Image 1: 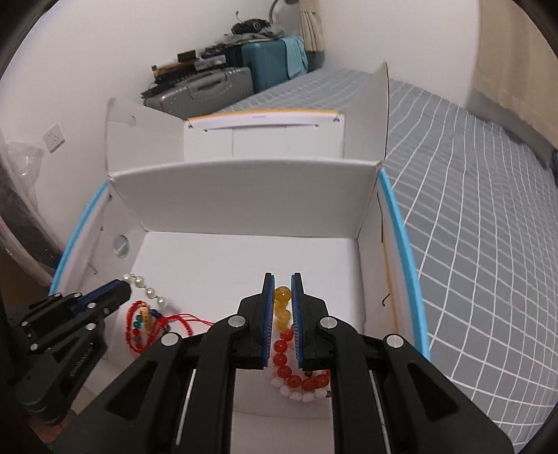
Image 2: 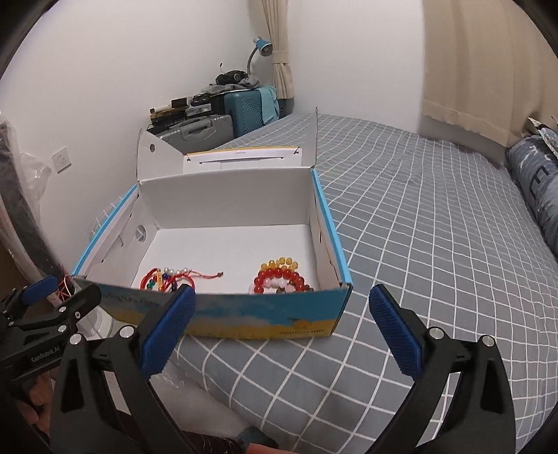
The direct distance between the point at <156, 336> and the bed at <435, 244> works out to 47.2 centimetres.
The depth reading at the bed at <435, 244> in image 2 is 36.6 centimetres.
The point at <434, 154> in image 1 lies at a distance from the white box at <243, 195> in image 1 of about 53.5 centimetres.
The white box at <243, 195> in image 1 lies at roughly 23.2 centimetres from the camera.
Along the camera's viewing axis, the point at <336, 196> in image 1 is 22.1 centimetres out.
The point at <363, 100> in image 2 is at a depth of 105.2 centimetres.
